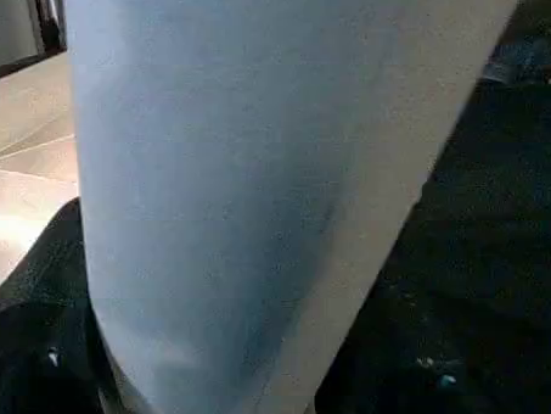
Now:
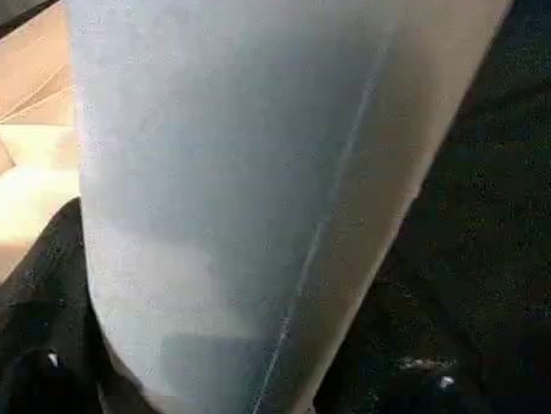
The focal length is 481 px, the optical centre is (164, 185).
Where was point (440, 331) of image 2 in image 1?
on the gripper
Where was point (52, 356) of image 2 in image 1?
on the gripper
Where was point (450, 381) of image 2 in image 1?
on the gripper
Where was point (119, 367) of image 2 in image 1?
on the gripper
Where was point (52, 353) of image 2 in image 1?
on the gripper
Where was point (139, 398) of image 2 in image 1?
on the gripper
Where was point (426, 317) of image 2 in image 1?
on the gripper
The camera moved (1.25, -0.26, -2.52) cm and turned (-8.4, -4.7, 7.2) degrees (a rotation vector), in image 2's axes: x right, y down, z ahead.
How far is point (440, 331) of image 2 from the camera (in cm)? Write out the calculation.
In image 1: it moves with the camera, so can't triangulate
Depth by eye ≈ 6.2 cm
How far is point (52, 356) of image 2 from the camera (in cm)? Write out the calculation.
In image 1: it moves with the camera, so can't triangulate
Depth by eye ≈ 6.1 cm
